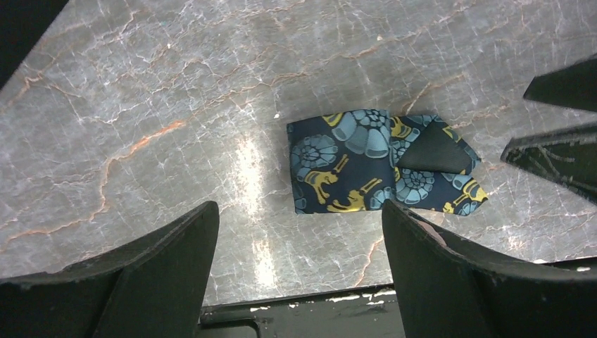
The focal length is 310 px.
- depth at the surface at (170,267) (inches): 3.7
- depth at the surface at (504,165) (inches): 10.2
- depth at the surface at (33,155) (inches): 10.3
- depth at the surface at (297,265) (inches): 10.6
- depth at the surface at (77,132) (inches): 10.2
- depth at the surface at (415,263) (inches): 4.1
